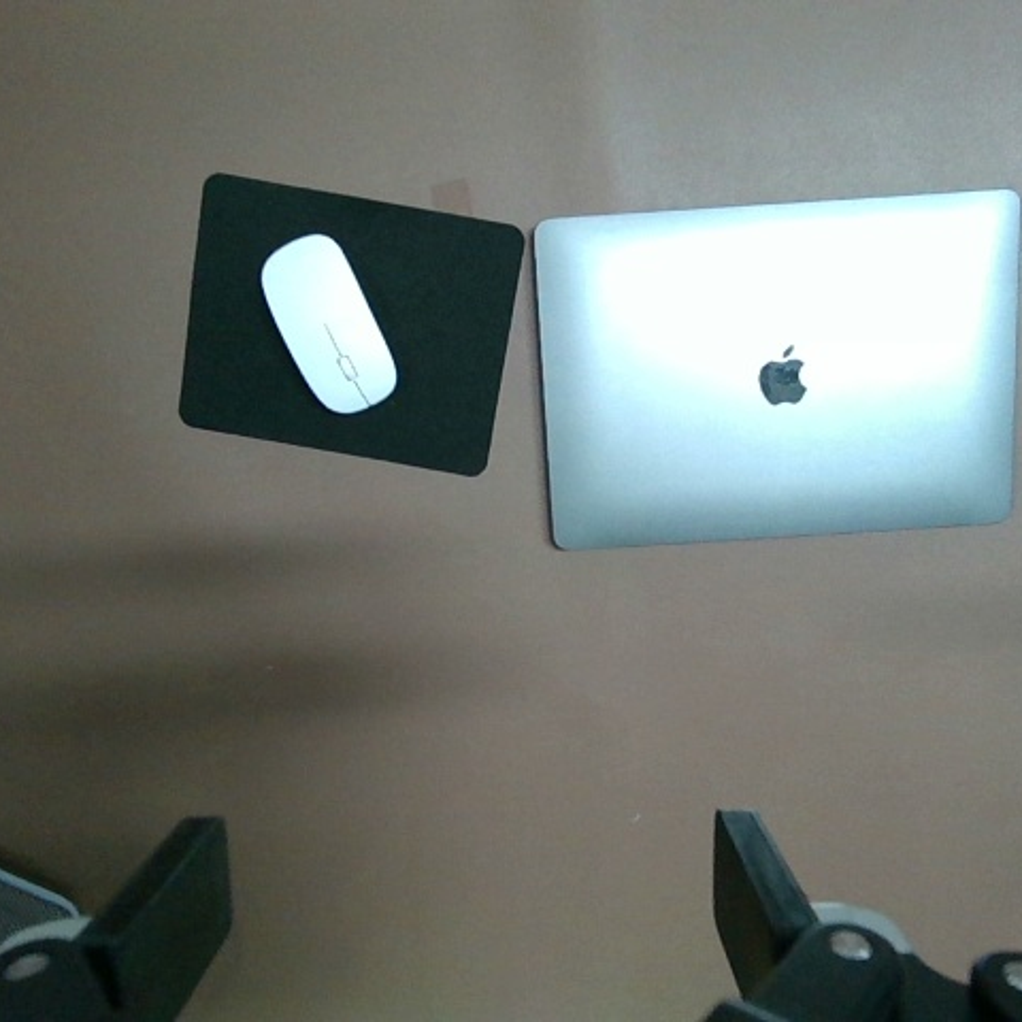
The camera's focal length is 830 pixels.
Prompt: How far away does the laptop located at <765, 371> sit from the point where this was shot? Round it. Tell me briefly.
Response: Looking through the camera, the laptop located at <765, 371> is about 21in away.

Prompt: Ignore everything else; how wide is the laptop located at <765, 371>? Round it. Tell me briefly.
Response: The laptop located at <765, 371> has a width of 8in.

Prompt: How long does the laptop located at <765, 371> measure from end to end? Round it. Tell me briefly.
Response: The maximum extent of the laptop located at <765, 371> is roughly 12in.

